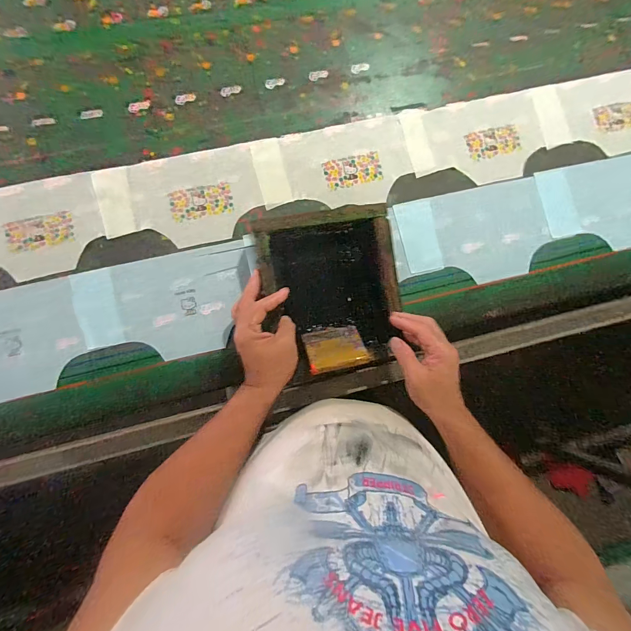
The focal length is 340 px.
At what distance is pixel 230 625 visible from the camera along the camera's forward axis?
22.3 centimetres

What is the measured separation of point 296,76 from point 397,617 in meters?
0.722

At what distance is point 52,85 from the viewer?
55.6cm

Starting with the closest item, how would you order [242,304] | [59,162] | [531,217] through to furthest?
1. [242,304]
2. [59,162]
3. [531,217]

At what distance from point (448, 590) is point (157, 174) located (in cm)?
64.6

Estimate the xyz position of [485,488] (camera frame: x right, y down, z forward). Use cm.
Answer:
(21.2, 21.6, 41.7)

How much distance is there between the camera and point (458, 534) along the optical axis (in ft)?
0.986

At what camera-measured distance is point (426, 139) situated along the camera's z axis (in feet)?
1.940

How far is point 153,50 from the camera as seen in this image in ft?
1.889

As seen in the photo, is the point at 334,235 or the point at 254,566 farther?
the point at 334,235

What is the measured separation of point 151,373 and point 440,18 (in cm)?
81.0

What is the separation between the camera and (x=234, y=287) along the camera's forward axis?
554 mm

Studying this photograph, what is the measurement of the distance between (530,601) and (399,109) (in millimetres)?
675

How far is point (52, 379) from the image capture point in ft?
1.748

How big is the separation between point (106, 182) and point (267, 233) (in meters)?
0.287

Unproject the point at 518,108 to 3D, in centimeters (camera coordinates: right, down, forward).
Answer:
(37.2, -37.8, 61.7)

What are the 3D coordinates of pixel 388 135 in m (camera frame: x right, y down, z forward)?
(0.127, -0.314, 0.589)

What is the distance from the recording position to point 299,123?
0.581 meters

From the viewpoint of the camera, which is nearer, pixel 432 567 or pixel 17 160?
pixel 432 567

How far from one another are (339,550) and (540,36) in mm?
901

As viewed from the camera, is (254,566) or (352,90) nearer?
(254,566)

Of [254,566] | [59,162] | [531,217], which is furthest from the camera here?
[531,217]

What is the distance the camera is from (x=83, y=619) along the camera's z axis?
0.995ft
